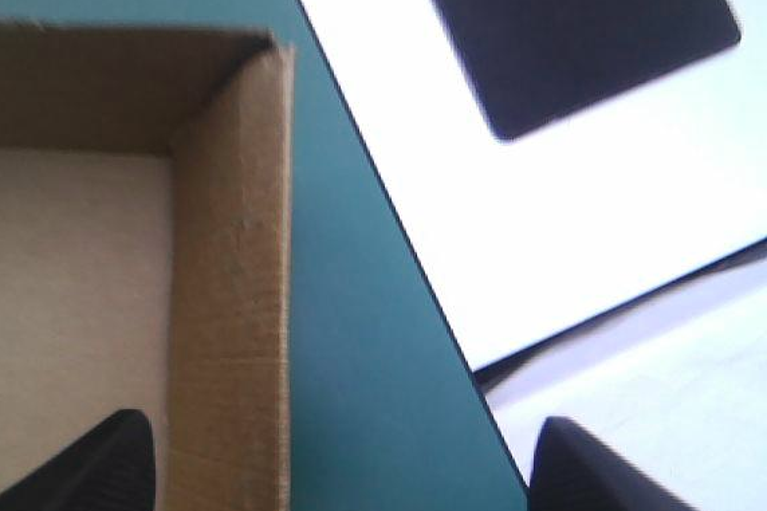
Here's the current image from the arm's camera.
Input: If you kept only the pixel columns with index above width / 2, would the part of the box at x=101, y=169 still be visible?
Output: no
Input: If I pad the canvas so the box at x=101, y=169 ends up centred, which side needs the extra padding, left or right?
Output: left
